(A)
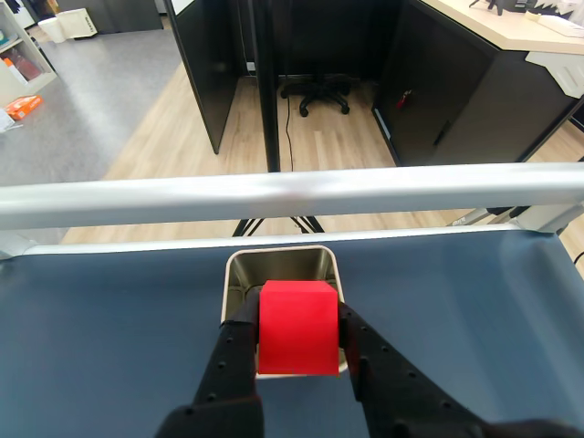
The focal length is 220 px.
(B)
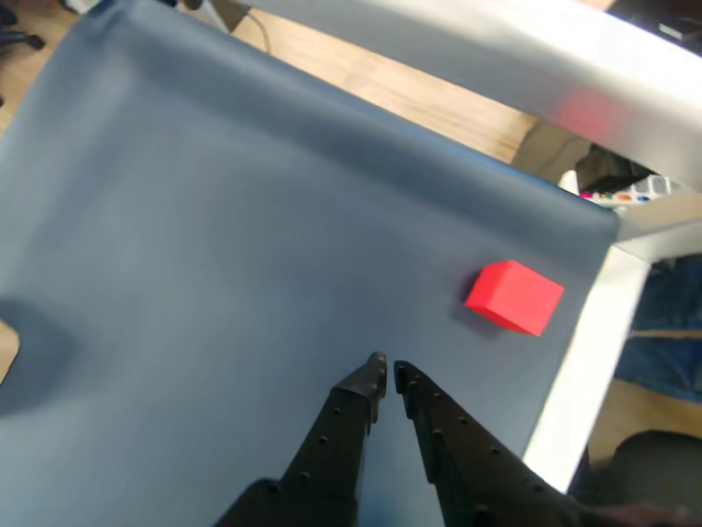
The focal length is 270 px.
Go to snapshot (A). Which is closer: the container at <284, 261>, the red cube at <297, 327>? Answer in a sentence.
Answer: The container at <284, 261> and the red cube at <297, 327> differ in depth, and the closer of them is the red cube.
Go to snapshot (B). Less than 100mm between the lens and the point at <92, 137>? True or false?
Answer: False.
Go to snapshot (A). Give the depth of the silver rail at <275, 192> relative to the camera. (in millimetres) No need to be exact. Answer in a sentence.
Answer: The photo places the silver rail at <275, 192> at a depth of 208mm.
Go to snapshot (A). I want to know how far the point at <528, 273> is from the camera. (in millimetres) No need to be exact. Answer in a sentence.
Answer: From where the picture was taken, the point at <528, 273> is about 245mm away.
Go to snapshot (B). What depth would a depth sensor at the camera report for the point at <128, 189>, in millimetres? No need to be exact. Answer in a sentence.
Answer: Looking through the camera, the point at <128, 189> is about 201mm away.
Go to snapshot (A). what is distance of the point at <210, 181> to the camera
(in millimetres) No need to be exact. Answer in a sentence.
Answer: The camera sees the point at <210, 181> at a depth of 215mm.
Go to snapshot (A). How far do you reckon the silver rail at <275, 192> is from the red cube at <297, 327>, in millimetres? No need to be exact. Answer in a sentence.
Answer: As the crow flies, the silver rail at <275, 192> to the red cube at <297, 327> is 126mm.
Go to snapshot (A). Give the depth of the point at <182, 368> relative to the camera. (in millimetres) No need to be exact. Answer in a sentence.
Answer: The distance from the camera to the point at <182, 368> is 216mm.
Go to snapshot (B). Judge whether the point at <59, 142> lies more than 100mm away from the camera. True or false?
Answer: True.
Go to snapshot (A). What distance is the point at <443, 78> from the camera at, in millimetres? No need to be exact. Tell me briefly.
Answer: The point at <443, 78> lies at roughly 1024mm from the camera.
